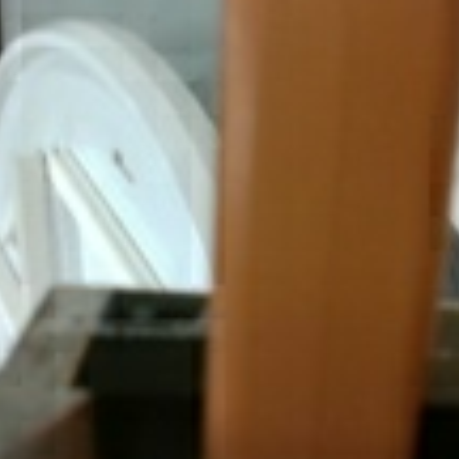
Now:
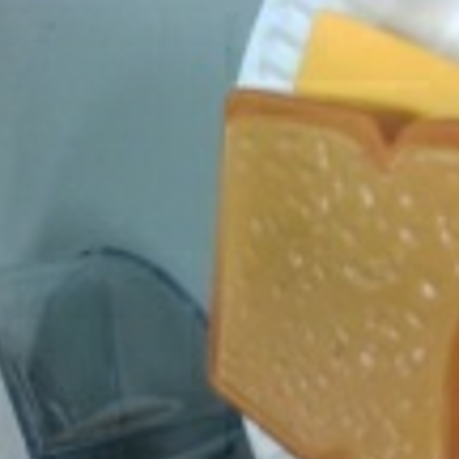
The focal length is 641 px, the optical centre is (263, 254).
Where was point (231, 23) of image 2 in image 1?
out of view
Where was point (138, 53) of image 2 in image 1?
out of view
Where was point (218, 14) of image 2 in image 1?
out of view
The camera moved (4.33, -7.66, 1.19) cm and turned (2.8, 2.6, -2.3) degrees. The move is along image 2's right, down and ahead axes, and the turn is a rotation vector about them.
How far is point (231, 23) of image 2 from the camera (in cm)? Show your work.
Match in image 1: out of view, so can't triangulate
Depth ≈ 21.8 cm
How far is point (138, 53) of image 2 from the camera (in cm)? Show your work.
Match in image 1: out of view, so can't triangulate
Depth ≈ 26.5 cm
